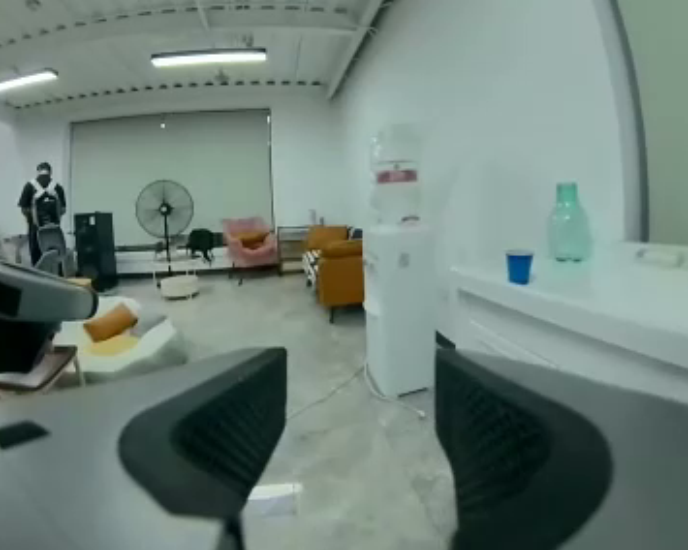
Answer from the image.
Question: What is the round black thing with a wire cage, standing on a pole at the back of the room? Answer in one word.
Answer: Fan

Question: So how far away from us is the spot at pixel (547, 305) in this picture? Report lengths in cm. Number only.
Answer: 49.1

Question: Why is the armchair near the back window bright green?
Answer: The armchair near the back is actually pink, not bright green.

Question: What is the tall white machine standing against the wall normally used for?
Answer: It is normally used for dispensing drinking water.

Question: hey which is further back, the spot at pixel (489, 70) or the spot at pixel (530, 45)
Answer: spot at pixel (489, 70)

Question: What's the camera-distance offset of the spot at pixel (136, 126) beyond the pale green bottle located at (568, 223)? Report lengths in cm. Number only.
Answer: 292.5

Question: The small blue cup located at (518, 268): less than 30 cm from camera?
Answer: no

